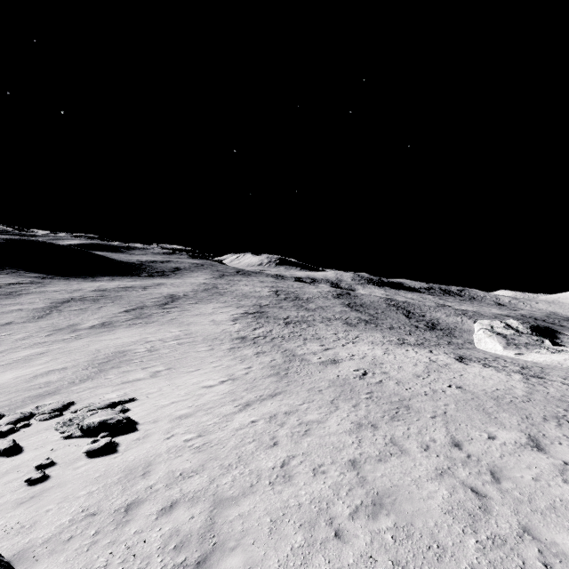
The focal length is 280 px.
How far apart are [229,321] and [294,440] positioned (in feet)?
120

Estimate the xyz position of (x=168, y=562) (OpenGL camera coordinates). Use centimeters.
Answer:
(-229, -549, -562)

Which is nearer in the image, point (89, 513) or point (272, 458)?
point (89, 513)

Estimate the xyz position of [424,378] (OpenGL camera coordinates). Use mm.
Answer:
(9536, -6388, -19375)

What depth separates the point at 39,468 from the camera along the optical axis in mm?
9578

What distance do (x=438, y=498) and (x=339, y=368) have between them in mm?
14216

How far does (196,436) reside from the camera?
428 inches

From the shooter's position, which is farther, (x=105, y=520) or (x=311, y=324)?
(x=311, y=324)

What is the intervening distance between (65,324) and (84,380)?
84.4 ft

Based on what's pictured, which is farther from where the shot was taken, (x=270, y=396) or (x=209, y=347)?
(x=209, y=347)

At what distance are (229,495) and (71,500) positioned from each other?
4379 millimetres

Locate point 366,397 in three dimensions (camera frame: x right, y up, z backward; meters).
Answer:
(4.28, -5.90, -14.81)

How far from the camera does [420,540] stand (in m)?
5.95

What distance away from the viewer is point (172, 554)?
5789mm

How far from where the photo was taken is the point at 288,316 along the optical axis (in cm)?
5334

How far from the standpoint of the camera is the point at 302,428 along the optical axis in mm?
11117

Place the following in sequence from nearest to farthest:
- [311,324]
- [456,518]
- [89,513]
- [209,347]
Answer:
[456,518], [89,513], [209,347], [311,324]

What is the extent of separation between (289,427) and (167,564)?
246 inches

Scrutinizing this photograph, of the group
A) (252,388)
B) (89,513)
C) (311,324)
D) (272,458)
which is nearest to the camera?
(89,513)

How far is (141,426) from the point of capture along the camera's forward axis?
480 inches

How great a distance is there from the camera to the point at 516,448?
985 cm

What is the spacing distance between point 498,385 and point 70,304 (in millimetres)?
62370

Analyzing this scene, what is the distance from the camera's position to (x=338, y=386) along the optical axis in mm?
16828
